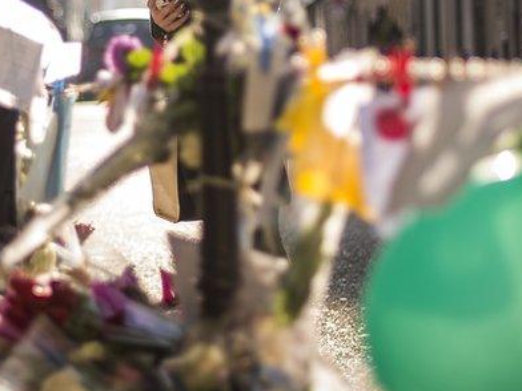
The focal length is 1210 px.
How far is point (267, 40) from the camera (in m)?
1.881
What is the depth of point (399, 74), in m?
1.714
